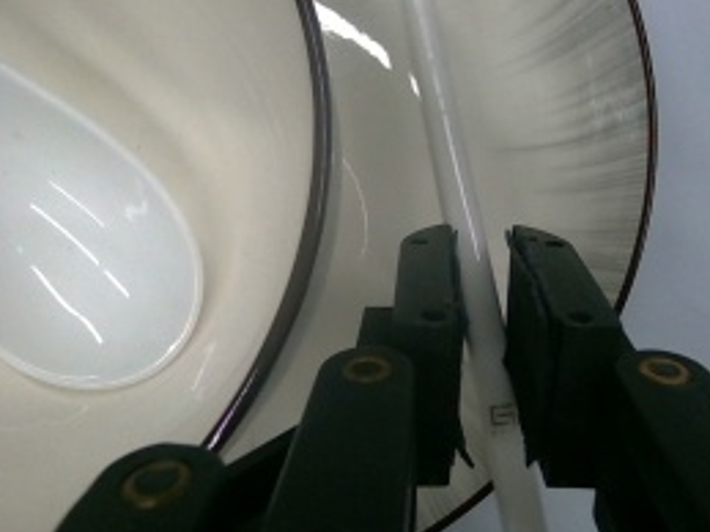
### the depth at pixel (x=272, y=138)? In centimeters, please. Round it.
12 centimeters

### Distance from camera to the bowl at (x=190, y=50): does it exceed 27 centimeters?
nope

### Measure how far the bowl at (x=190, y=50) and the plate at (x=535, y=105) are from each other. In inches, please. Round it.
3 inches

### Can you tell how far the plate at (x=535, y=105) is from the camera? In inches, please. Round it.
5 inches

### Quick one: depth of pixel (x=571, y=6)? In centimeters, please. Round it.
12 centimeters

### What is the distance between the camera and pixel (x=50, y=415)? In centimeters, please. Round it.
12 centimeters

